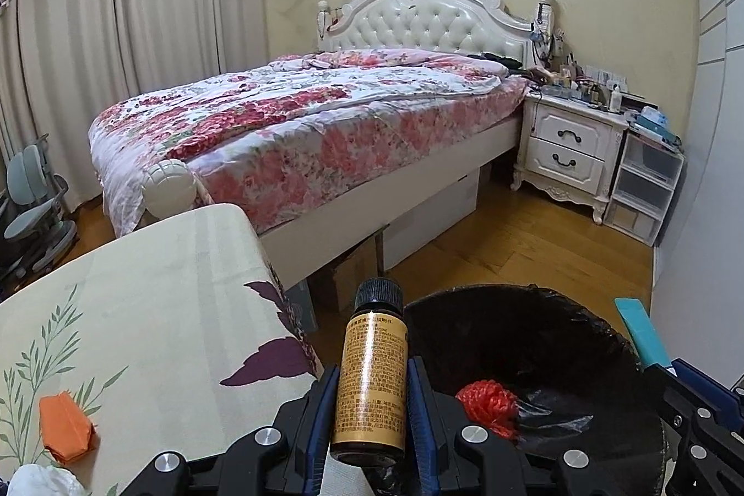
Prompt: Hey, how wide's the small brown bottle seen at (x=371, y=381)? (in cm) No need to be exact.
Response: It's about 2 cm across.

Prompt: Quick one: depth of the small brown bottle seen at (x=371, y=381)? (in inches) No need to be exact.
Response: Around 4 in.

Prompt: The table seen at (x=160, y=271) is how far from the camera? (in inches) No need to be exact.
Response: About 9 in from the camera.

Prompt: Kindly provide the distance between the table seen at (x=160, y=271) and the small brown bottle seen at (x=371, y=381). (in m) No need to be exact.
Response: I'd say 0.22 m.

